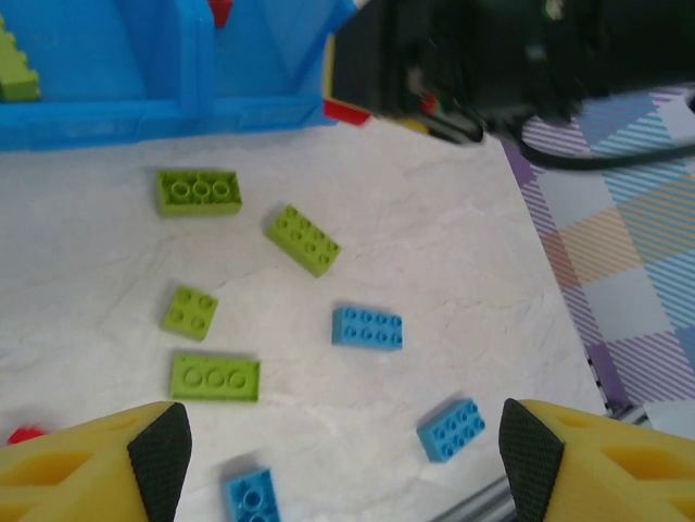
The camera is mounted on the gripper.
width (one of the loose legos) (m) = 0.034
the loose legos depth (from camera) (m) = 0.380
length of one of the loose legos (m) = 0.068
